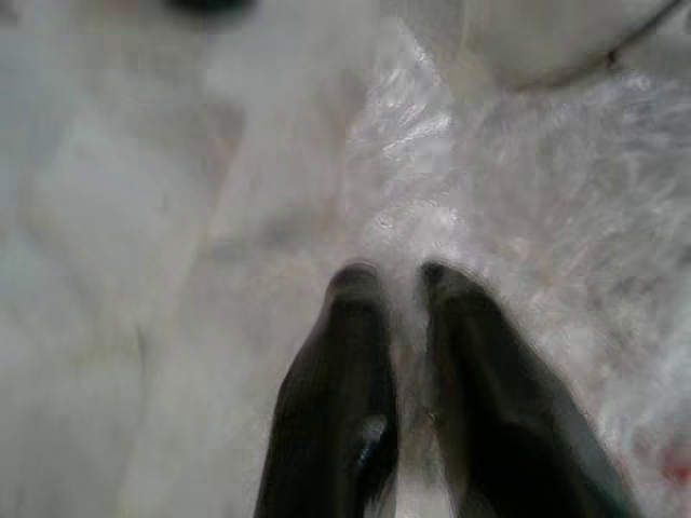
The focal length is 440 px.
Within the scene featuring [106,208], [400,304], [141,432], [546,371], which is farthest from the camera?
[106,208]

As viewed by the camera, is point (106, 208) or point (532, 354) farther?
point (106, 208)

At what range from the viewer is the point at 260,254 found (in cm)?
80.2

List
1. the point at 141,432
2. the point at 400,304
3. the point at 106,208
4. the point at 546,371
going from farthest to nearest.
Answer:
the point at 106,208
the point at 141,432
the point at 400,304
the point at 546,371

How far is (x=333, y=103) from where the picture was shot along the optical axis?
0.925m

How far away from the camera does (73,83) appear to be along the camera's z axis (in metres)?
0.916

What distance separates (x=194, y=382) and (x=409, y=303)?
70.3 centimetres

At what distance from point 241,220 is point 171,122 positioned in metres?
0.271

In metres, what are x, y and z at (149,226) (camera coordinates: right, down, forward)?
(-0.369, -0.051, 0.836)

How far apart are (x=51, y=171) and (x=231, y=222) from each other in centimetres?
38.6

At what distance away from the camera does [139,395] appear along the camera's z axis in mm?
702

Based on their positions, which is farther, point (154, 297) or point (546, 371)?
point (154, 297)

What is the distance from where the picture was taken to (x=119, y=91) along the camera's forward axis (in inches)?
36.01

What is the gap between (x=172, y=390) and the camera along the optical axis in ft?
2.317

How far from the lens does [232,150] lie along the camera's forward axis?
34.71 inches

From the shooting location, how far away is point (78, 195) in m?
0.857

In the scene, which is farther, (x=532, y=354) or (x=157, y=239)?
(x=157, y=239)

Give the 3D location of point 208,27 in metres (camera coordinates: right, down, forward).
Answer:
(-0.299, -0.508, 0.978)

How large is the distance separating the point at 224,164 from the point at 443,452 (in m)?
0.866

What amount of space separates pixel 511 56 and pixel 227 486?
1042 mm

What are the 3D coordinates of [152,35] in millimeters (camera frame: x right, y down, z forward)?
(-419, -483, 964)

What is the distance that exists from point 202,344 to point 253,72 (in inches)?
23.06

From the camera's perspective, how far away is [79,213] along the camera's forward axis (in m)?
0.848
